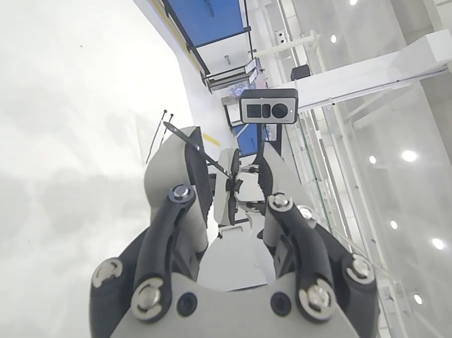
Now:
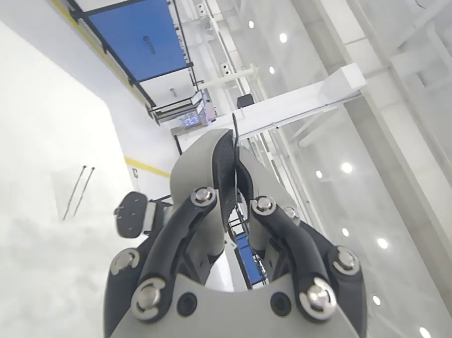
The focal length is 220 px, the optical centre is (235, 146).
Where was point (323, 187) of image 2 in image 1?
[375, 174]
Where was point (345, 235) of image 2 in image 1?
[393, 228]
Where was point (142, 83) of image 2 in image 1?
[198, 49]
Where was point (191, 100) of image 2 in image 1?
[244, 69]
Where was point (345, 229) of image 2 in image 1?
[394, 222]
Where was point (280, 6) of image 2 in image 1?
out of view
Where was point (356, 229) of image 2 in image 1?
[408, 224]
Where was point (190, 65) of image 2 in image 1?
[247, 29]
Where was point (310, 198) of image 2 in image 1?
[359, 183]
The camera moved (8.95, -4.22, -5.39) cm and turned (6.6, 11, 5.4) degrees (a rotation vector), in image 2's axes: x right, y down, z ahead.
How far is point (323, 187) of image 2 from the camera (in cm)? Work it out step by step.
Match in image 1: (375, 174)
Lens distortion: small
Corrected for the turn = (375, 174) rotated by (-6.6, -11, -5.4) degrees = (326, 186)
Parallax in x = 326 - 323 = 3 px, too small to triangulate
Estimated depth: about 500.7 cm
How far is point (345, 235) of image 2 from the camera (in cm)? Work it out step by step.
Match in image 1: (393, 228)
Lens distortion: small
Corrected for the turn = (393, 228) rotated by (-6.6, -11, -5.4) degrees = (349, 234)
Parallax in x = 349 - 345 = 4 px, too small to triangulate
Estimated depth: about 470.7 cm
